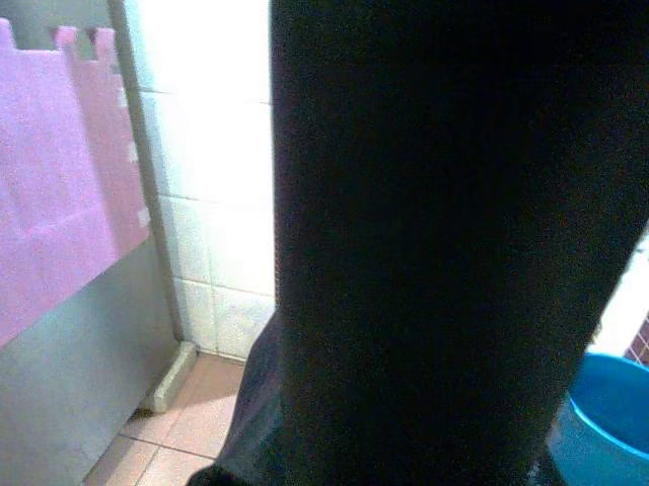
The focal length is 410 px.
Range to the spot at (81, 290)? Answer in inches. 28.6
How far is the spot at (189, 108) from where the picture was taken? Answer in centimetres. 89.0
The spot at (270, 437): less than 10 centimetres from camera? yes
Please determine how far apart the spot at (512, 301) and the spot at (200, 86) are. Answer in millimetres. 910
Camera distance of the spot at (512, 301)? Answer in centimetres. 6.0
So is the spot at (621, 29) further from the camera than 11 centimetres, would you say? no
